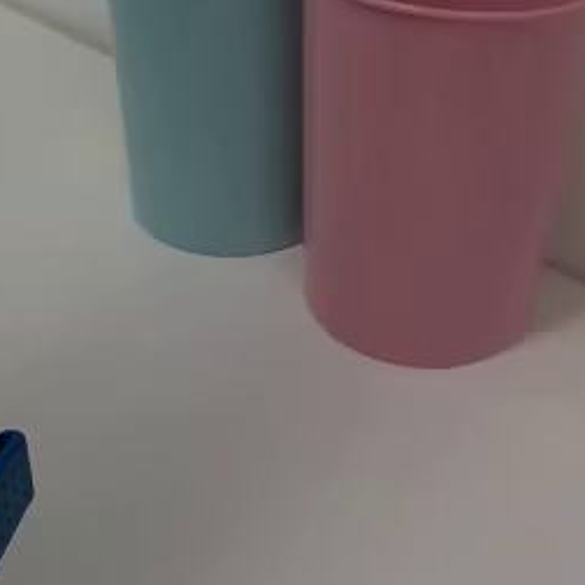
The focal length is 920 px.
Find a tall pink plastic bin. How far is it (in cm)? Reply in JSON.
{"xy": [439, 103], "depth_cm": 44.2}
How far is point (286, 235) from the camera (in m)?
0.624
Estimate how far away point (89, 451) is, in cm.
46.8
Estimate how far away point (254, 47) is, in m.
0.538
